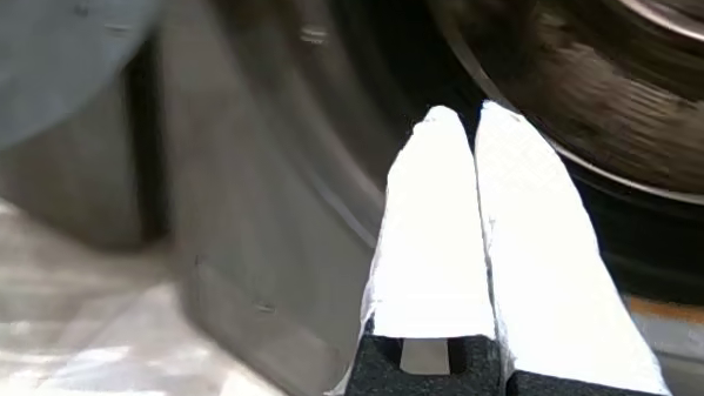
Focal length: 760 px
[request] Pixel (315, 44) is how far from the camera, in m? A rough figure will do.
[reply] 0.51 metres, roughly.
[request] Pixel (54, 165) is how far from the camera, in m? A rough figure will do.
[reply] 0.81 metres, roughly.
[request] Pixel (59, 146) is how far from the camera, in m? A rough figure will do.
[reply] 0.78 metres, roughly.
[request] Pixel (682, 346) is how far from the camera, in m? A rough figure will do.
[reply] 0.49 metres, roughly.
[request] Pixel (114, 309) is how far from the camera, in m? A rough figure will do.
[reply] 0.84 metres, roughly.
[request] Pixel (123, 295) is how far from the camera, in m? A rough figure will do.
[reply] 0.85 metres, roughly.
